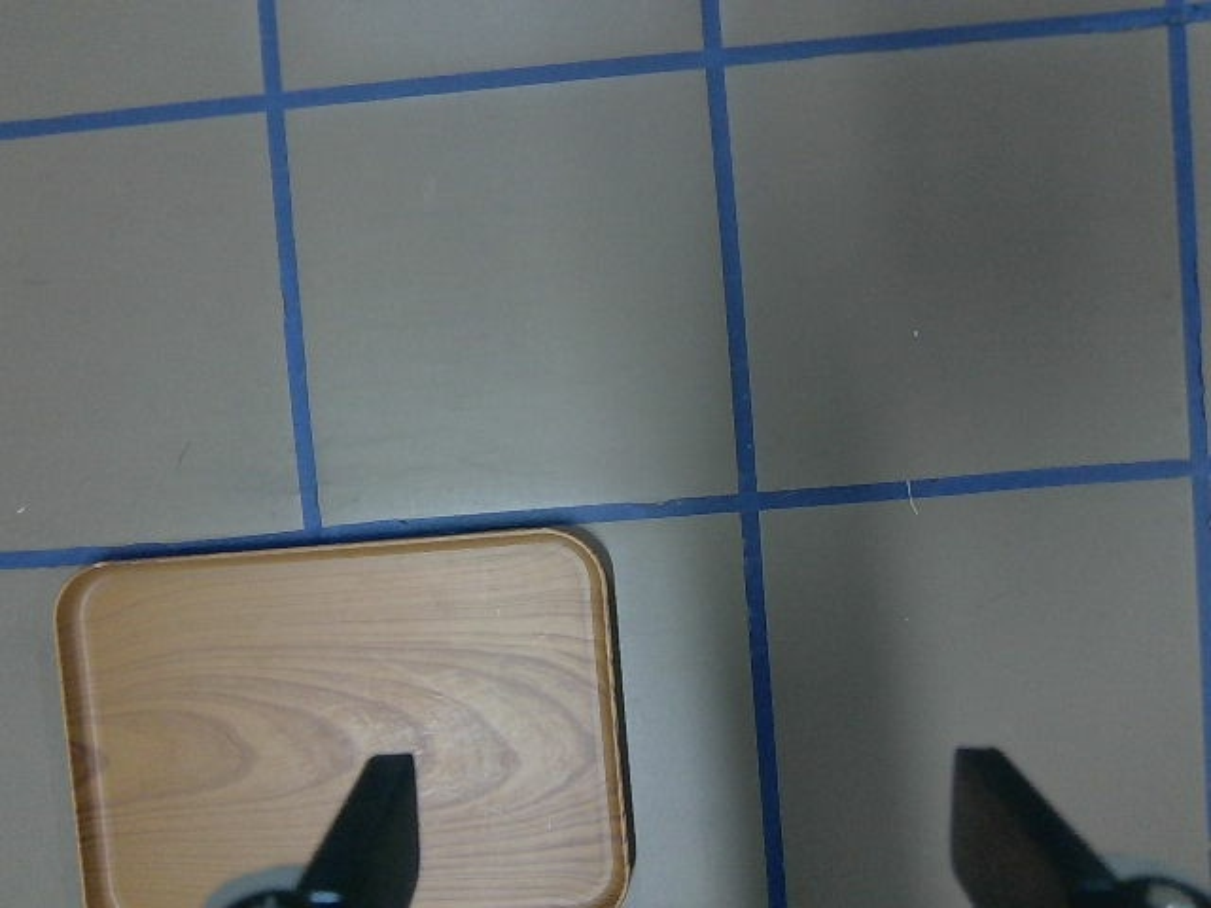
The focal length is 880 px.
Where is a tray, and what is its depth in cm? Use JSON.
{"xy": [282, 719], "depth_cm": 49.4}
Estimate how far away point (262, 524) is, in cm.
49.3
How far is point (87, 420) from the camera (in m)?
0.49
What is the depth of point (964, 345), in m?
0.47
